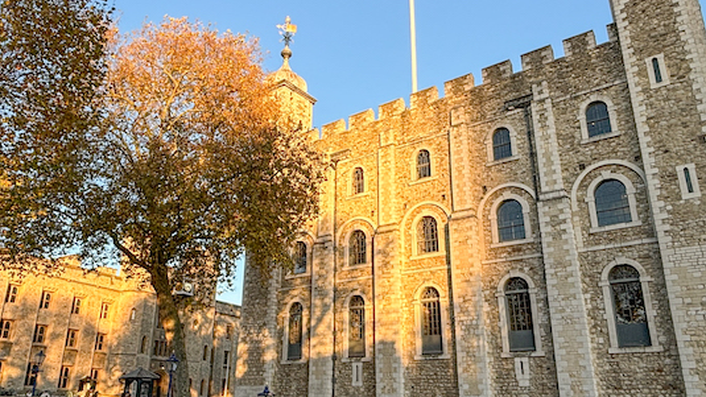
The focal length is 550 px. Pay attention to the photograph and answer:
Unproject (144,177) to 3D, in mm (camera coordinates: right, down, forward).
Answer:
(-6086, -607, 15392)

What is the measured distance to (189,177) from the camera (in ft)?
53.1

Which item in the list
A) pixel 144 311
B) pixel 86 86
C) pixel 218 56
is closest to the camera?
pixel 86 86

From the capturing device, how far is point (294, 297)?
25.8 meters

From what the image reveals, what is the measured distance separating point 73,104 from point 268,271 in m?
8.84

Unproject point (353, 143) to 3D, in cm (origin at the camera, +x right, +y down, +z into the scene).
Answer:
(-10, -269, 2659)

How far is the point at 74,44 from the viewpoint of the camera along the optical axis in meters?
13.9

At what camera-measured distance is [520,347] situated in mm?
19655

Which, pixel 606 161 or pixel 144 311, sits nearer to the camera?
pixel 606 161

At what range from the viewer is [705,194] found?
17.6m

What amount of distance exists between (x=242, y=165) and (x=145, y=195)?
10.5 ft

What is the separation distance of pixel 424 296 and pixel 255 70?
11010 mm

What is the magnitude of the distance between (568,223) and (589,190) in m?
1.41

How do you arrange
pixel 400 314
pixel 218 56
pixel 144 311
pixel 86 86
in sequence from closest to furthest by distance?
pixel 86 86 → pixel 218 56 → pixel 400 314 → pixel 144 311

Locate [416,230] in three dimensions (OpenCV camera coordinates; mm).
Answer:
(2585, 1348, 23352)

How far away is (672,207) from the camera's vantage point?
59.0 ft

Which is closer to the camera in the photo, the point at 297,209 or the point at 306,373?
the point at 297,209

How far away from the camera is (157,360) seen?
43.9 meters

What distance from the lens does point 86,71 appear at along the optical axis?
46.8 feet

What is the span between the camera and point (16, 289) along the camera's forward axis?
36.5 metres

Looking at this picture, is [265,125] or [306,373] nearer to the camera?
[265,125]

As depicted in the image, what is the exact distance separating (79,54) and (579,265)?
17.0m

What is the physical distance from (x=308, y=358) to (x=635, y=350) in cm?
1292
